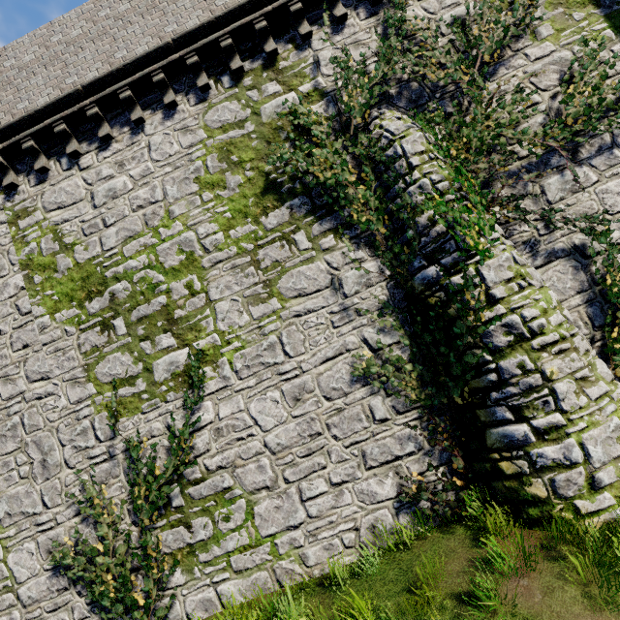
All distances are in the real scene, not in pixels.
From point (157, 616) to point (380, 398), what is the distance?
259 inches

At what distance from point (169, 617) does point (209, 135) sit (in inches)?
448

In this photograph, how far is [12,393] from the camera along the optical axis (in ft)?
25.8

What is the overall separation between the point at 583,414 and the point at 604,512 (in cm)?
148

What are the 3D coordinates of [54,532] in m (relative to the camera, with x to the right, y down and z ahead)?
(-5.98, 5.21, 7.26)

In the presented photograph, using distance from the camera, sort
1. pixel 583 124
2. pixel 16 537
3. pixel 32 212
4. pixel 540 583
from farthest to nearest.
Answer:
pixel 32 212
pixel 16 537
pixel 583 124
pixel 540 583

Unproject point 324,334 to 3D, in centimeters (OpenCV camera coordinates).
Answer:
(32, 57, 714)

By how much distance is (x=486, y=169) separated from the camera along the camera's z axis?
284 inches

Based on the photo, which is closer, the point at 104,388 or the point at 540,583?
the point at 540,583

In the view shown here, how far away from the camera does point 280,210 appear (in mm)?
7668

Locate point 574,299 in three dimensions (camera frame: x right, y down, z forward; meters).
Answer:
(5.66, -0.22, 6.62)

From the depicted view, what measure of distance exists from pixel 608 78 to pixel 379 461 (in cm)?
1017

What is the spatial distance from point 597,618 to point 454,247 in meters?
5.62

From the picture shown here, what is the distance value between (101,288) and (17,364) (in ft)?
9.48

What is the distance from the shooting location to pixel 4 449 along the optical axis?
7.68m

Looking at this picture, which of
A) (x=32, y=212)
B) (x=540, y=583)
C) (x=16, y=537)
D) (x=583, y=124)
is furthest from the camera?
(x=32, y=212)

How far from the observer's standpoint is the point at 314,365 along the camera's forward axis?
7.07m

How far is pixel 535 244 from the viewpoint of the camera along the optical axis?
22.5ft

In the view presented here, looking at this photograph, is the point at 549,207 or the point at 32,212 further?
the point at 32,212

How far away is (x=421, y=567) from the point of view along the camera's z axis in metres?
4.89

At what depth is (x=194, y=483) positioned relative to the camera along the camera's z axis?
23.1 feet

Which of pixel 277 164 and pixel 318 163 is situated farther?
pixel 277 164

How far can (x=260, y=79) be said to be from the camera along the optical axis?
27.0 ft
